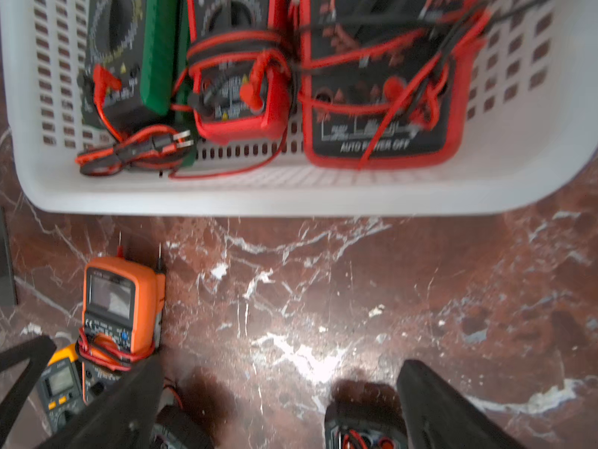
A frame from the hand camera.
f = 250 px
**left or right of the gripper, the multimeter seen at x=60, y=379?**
With respect to the fingers, the multimeter seen at x=60, y=379 is located on the left.

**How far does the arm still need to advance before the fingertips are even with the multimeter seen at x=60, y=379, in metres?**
Along the gripper's pointing direction, the multimeter seen at x=60, y=379 lies ahead of the fingertips by 0.137 metres.

